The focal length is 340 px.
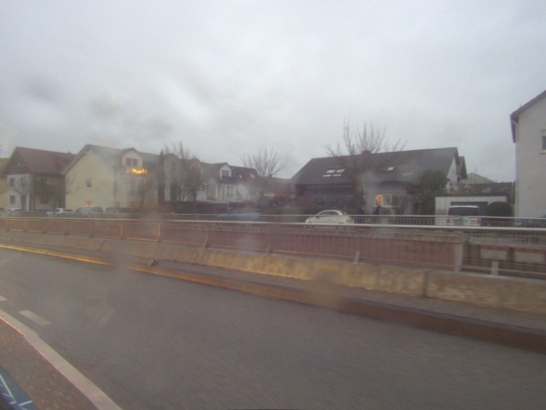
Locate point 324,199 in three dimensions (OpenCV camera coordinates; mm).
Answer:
(6165, -632, 40882)

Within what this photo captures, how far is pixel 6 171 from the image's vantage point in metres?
54.6

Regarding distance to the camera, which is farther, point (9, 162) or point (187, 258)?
point (9, 162)

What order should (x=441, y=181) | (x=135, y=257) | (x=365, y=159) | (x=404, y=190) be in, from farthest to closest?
(x=404, y=190)
(x=441, y=181)
(x=365, y=159)
(x=135, y=257)

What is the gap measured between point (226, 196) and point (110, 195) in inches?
765

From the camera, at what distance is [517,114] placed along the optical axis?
2013 centimetres

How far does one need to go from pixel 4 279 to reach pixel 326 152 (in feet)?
43.2

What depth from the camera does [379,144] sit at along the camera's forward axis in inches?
648

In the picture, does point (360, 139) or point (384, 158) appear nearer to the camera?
point (384, 158)

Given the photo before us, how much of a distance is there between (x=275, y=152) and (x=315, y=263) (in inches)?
286

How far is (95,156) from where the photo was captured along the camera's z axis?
43209mm

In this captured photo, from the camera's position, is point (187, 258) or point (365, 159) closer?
point (187, 258)

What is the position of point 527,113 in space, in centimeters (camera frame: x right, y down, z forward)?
(1476, -514, 1993)

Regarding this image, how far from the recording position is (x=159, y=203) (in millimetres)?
40243

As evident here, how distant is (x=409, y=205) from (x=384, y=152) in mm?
19275

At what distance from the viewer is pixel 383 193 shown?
1384 inches

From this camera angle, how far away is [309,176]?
136ft

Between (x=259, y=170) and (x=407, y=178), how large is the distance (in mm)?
16377

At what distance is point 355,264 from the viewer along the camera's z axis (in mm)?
14646

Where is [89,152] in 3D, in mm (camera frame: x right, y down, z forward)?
(-23879, -6602, 43987)

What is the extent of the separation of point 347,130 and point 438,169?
15.0 metres

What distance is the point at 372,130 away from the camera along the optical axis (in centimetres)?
1835

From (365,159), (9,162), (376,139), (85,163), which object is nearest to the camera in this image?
(365,159)
